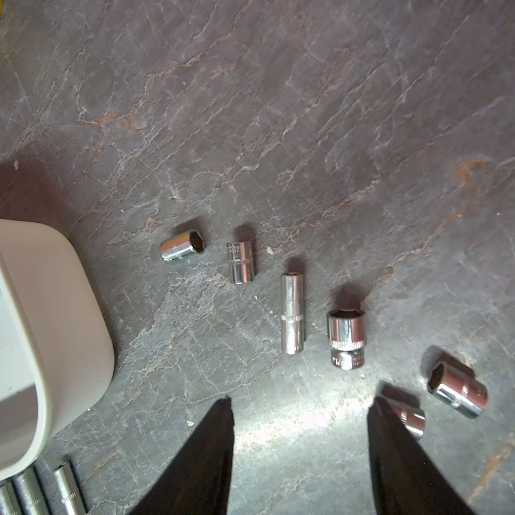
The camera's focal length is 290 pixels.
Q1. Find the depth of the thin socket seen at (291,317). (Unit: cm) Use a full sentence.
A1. The camera sees the thin socket seen at (291,317) at a depth of 18.5 centimetres.

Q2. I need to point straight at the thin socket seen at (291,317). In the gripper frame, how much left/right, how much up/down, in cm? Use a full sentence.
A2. The in-plane displacement from the gripper axis to the thin socket seen at (291,317) amounts to 0.4 centimetres left and 2.9 centimetres down.

